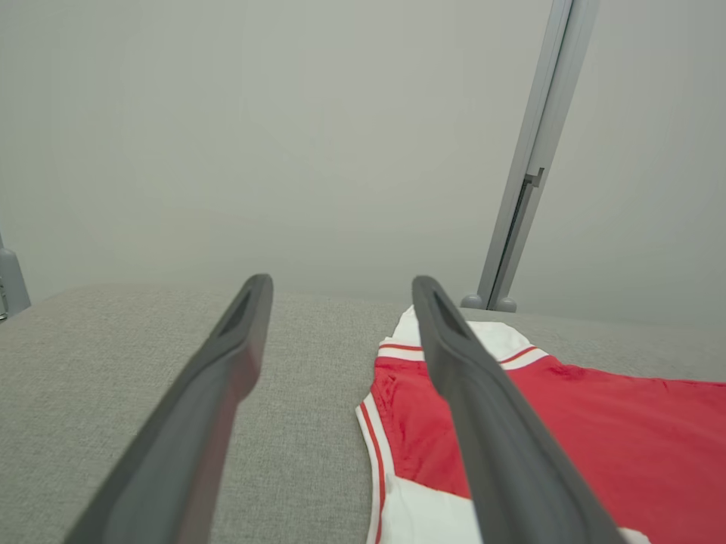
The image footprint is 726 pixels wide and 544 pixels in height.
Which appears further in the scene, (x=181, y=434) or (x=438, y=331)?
(x=438, y=331)

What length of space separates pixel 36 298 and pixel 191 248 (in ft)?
1.348

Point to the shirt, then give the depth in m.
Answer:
[626,454], 0.264 m

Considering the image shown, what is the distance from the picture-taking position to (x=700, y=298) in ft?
2.511

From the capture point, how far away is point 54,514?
0.193 metres

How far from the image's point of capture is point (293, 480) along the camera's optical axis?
22.9 centimetres

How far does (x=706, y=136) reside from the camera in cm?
62.7

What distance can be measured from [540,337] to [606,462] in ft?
0.560

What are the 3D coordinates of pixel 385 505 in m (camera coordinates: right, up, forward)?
(0.013, -0.131, 0.209)

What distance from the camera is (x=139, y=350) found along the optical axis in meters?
0.327

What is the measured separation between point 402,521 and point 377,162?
56.8 centimetres

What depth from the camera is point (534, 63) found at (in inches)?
23.15

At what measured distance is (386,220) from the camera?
707 mm

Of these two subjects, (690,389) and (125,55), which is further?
(125,55)

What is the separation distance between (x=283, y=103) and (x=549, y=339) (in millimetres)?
540

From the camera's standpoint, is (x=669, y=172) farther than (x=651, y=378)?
Yes

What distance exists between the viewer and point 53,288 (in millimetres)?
788

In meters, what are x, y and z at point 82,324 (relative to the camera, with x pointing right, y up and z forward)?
(-0.283, -0.053, 0.362)
